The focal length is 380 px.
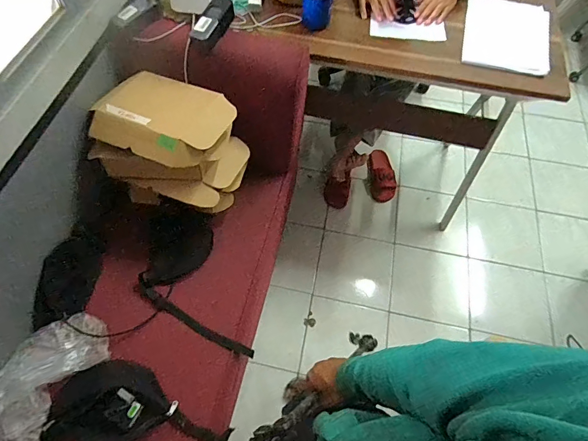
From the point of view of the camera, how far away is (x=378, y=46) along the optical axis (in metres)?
1.166

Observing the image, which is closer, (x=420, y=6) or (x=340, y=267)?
(x=420, y=6)

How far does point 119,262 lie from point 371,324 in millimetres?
957

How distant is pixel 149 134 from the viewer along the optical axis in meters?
0.895

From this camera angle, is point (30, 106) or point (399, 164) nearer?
point (30, 106)

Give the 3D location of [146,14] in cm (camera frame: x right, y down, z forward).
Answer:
(-39.7, -55.0, 99.4)

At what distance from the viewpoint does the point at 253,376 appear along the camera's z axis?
131.0 cm

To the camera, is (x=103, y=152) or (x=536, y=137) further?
(x=536, y=137)

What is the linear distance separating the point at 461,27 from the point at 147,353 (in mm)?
1241

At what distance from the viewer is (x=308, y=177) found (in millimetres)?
1706

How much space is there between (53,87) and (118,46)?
0.229 metres

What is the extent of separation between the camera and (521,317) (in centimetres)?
167.1

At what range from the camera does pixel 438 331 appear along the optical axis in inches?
57.17

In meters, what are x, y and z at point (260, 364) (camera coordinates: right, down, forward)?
(-0.120, 0.500, 1.328)

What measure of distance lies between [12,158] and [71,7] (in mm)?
363

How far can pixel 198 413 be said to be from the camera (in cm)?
94.6

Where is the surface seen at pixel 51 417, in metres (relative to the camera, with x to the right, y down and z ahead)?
(-0.558, 0.454, 0.846)

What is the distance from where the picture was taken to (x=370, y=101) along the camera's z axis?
157.5 centimetres

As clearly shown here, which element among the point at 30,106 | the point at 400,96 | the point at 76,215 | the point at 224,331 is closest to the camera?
the point at 30,106

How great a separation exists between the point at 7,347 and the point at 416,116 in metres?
1.543

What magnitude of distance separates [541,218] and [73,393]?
6.102 ft

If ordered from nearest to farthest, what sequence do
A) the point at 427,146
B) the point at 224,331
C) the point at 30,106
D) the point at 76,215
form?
1. the point at 30,106
2. the point at 76,215
3. the point at 224,331
4. the point at 427,146

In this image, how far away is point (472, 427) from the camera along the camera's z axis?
28.8 cm
